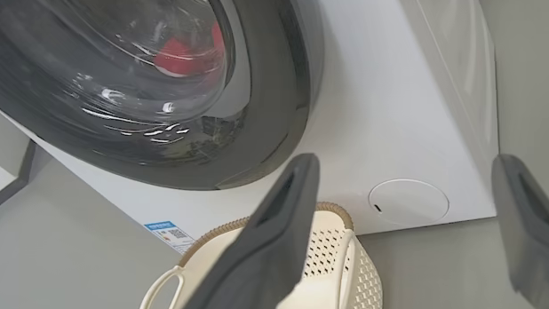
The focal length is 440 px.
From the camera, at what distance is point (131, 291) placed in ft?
3.066

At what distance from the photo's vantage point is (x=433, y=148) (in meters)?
0.462

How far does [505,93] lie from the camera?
25.96 inches

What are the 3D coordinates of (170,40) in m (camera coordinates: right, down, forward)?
(-0.130, -0.146, 0.586)

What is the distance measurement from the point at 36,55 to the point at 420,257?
1.742 feet

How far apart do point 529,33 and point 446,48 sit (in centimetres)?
42.7

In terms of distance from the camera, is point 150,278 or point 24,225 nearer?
point 150,278

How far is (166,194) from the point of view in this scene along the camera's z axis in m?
0.699

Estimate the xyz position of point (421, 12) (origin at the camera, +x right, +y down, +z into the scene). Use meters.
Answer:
(0.135, -0.133, 0.384)

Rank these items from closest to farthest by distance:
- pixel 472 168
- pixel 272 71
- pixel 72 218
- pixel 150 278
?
1. pixel 272 71
2. pixel 472 168
3. pixel 150 278
4. pixel 72 218

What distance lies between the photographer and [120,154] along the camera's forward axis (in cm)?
59.7

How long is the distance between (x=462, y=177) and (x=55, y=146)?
507mm

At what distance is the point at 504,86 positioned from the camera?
67.2 cm

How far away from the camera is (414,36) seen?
1.202 feet

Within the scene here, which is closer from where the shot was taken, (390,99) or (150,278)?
(390,99)

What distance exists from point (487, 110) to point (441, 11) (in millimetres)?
195

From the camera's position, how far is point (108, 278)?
101.4cm

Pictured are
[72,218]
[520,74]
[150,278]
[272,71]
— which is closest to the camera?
[272,71]

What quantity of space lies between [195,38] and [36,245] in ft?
3.265

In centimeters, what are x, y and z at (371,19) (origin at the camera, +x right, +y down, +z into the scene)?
(8.2, -11.8, 36.6)

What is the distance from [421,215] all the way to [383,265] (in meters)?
0.092

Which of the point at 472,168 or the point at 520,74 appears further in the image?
the point at 520,74

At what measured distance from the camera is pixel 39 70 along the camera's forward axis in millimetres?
581
